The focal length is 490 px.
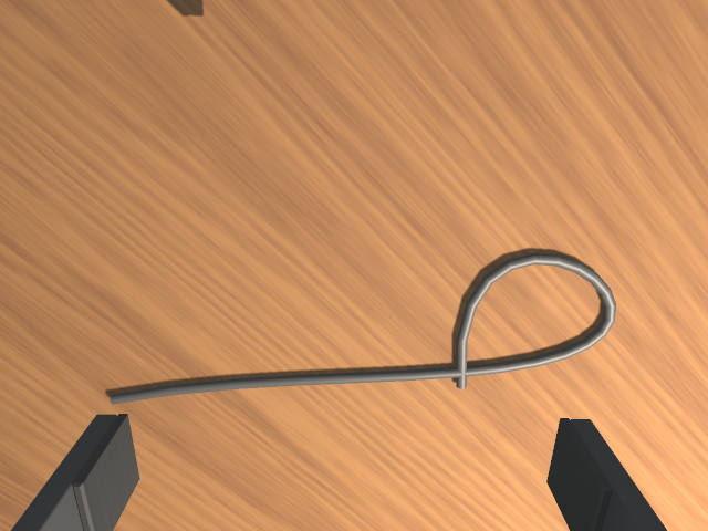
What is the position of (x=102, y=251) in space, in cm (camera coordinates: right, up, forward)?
(-14.4, 0.8, 28.1)

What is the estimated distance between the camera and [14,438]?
1.074 feet

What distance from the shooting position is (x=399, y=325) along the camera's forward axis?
0.297 meters

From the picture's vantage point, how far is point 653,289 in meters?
0.288

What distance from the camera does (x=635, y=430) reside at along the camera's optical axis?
1.064 feet

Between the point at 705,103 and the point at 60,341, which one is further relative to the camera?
the point at 60,341

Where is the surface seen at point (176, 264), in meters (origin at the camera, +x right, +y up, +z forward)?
(-0.103, 0.000, 0.284)

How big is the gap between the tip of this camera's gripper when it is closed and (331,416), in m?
0.207

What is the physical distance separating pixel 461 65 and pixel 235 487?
0.305 metres

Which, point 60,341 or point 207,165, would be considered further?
point 60,341

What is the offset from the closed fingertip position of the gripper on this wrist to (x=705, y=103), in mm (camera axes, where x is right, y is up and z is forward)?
(183, 129, 130)

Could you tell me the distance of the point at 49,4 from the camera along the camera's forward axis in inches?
9.32

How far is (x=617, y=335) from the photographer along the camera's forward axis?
0.982 ft

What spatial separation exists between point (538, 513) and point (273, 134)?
1.032 ft

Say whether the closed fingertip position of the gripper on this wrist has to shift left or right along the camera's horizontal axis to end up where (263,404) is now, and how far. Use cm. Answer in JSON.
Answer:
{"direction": "left", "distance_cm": 5.6}

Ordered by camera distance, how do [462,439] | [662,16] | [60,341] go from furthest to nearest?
[462,439]
[60,341]
[662,16]

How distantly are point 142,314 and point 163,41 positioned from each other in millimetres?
153

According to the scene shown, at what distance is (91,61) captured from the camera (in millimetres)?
245

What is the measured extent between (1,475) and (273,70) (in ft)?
1.080

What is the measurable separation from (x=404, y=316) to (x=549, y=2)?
0.180 m

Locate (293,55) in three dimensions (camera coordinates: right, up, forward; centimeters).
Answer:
(-3.0, 10.4, 24.4)

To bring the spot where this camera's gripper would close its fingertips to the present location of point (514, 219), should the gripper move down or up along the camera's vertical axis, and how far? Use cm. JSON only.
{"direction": "up", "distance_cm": 7.1}

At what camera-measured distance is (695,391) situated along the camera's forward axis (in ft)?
1.027

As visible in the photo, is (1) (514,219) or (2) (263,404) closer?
(1) (514,219)

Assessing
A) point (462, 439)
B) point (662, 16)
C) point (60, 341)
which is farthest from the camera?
point (462, 439)

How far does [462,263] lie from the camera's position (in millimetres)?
283

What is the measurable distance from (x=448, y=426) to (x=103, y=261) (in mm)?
237
